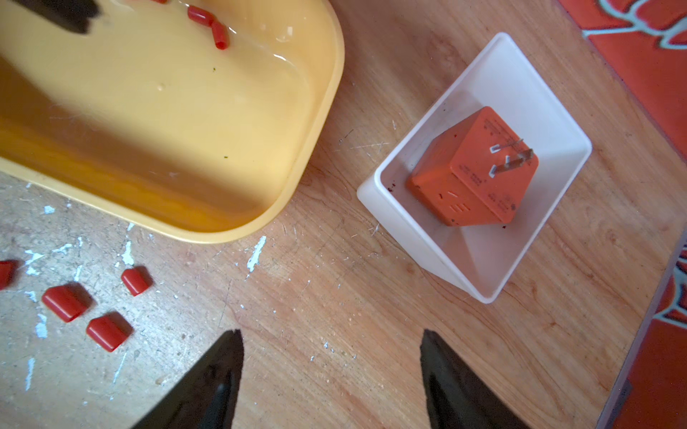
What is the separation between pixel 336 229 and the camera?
0.690ft

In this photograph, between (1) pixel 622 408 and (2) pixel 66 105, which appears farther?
(1) pixel 622 408

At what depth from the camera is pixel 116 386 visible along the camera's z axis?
0.17 m

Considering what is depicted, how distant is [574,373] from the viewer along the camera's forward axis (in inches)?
10.05

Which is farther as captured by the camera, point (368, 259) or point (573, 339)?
point (573, 339)

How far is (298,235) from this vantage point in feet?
0.67

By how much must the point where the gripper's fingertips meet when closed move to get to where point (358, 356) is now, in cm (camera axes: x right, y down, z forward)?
(1.8, 6.7, 11.1)

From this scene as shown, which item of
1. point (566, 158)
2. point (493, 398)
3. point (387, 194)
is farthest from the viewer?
point (566, 158)

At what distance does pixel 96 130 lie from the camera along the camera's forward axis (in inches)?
6.94

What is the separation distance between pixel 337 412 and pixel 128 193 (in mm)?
225

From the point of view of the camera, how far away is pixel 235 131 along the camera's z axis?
0.20 meters

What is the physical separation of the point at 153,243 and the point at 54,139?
0.10m

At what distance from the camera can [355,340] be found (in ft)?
0.68

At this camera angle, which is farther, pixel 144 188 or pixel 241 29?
pixel 241 29

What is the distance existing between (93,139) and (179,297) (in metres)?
0.12

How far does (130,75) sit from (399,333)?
11.60 inches

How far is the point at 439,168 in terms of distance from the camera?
174mm

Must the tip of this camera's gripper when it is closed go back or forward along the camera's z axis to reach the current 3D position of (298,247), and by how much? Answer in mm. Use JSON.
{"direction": "forward", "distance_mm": 107}

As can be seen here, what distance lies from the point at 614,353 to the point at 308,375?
0.34m

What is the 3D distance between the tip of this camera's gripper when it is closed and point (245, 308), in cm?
12.1

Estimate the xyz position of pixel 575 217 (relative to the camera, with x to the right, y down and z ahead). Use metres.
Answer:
(0.271, 0.008, 0.271)

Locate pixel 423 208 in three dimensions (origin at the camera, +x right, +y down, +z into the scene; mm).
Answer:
(81, -1, 225)

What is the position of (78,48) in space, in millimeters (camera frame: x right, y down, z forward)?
(-191, -112, 178)

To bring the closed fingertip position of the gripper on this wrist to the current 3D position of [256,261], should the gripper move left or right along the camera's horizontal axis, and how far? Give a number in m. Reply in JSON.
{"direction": "left", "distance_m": 0.065}

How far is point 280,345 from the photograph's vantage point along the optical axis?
19.4 centimetres

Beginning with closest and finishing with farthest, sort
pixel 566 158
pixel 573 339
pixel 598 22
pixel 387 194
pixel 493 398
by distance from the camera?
pixel 493 398
pixel 387 194
pixel 566 158
pixel 573 339
pixel 598 22

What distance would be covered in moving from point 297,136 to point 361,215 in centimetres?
8.5
